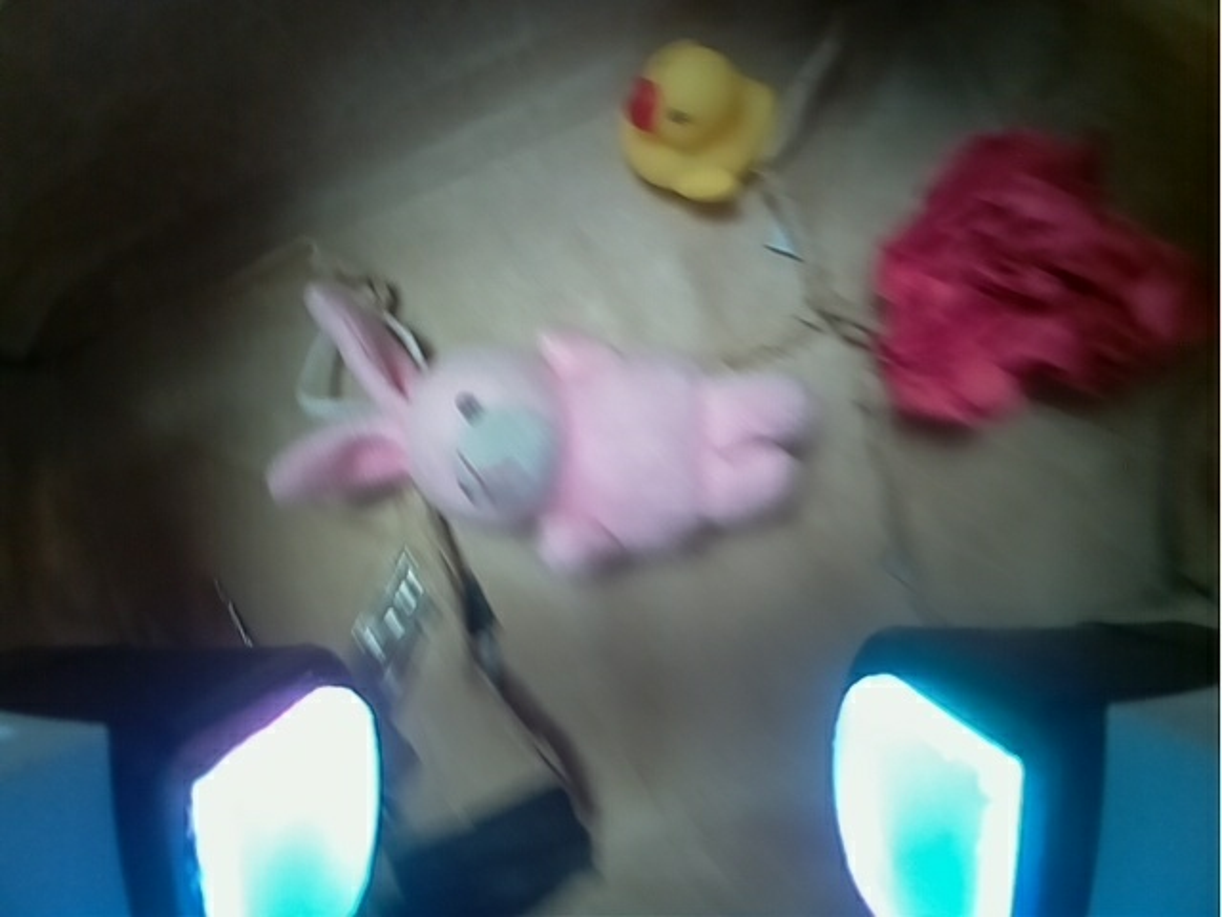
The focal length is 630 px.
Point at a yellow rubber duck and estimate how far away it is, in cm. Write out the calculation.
Location: (695, 125)
Endpoints: (665, 189), (729, 61)
Span in pixels = √((729 - 665)² + (189 - 61)²) = 143 px
Actual span ≈ 2.8 cm
Depth = focal length × actual span / span in pixels = 630 × 2.8 / 143 = 12.3 cm
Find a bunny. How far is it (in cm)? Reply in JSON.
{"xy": [573, 449], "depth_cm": 11.9}
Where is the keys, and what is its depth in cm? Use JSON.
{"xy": [390, 612], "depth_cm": 14.7}
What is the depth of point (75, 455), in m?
0.155
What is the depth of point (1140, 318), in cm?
8.7
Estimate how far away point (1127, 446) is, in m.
0.132
